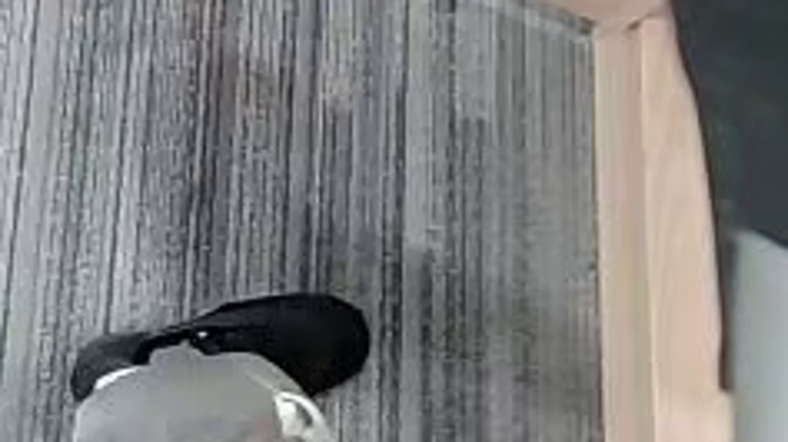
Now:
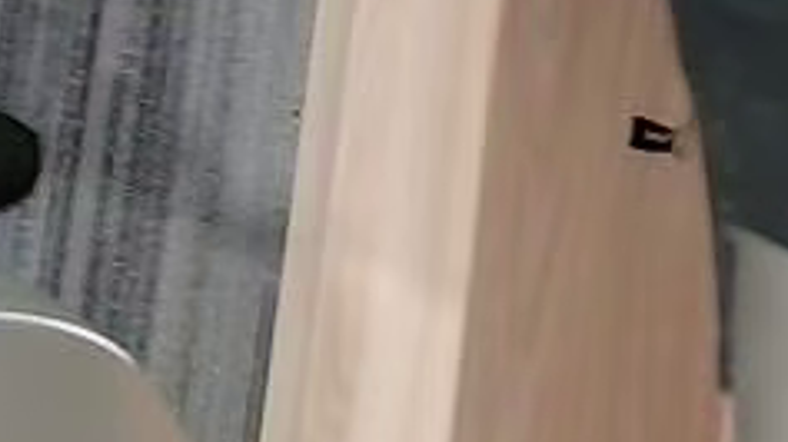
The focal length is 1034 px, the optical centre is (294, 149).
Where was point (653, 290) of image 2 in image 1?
out of view
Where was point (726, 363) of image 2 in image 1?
on the gripper
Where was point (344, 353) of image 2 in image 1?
out of view
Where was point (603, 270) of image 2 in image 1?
out of view
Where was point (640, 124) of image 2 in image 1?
out of view
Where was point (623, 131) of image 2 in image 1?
out of view
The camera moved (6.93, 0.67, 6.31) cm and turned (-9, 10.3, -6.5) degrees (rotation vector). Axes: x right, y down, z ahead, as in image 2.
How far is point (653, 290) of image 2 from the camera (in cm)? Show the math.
Match in image 1: out of view, so can't triangulate
Depth ≈ 72.4 cm
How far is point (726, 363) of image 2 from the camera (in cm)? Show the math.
Match in image 1: it moves with the camera, so can't triangulate
Depth ≈ 8.1 cm
